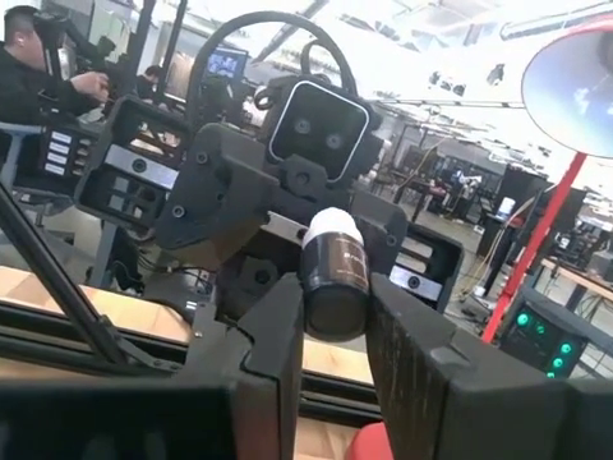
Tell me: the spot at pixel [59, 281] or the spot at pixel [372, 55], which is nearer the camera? Of the spot at pixel [59, 281] and the spot at pixel [372, 55], the shallower in depth is the spot at pixel [59, 281].
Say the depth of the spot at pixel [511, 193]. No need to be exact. The camera sees the spot at pixel [511, 193] at a depth of 15 feet.
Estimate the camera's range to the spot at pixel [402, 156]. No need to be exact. From the lens, the spot at pixel [402, 156] is about 17 feet away.
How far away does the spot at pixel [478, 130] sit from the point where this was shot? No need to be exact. Seen from the camera, the spot at pixel [478, 130] lies at a depth of 16 feet.
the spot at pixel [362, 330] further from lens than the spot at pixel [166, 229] no
